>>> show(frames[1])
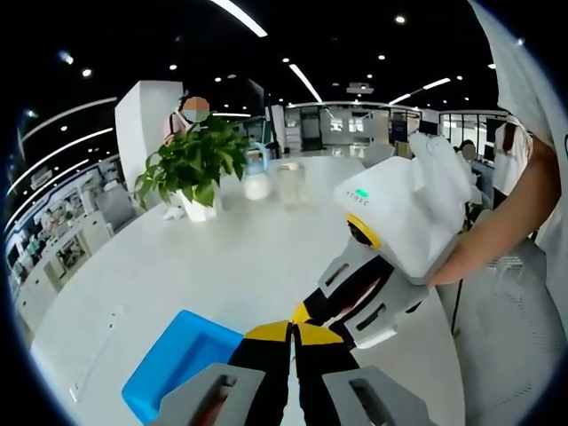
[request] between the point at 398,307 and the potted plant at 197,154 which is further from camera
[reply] The potted plant at 197,154, it's more distant.
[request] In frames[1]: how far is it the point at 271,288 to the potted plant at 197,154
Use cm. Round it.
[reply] I'd say 38cm.
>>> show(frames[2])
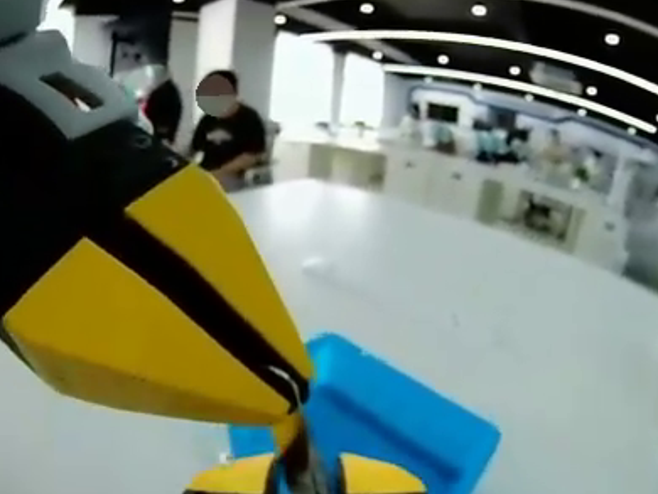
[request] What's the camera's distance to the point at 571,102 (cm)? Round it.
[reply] It's about 406cm away.
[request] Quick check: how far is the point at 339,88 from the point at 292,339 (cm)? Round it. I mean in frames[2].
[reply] Straight line: 545cm.
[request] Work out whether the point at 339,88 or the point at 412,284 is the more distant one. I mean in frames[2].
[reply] It would be the point at 339,88.
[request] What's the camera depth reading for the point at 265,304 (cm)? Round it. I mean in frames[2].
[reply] Estimated at 6cm.
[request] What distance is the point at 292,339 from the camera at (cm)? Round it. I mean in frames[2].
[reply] Approximately 6cm.
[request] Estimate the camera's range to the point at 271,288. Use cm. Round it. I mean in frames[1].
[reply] 31cm, roughly.
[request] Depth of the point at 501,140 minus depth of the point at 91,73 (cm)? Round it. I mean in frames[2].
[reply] The point at 501,140 is farther by 422cm.
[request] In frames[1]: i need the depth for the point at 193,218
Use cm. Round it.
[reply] It's roughly 59cm from the lens.
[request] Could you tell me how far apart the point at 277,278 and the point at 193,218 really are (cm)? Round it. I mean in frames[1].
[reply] My estimate is 44cm.
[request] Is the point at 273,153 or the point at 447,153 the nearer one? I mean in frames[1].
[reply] I'd say the point at 447,153.
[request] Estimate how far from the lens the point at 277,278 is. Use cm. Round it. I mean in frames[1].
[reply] Approximately 33cm.
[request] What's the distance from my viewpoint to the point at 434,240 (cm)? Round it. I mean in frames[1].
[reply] Its depth is about 8cm.
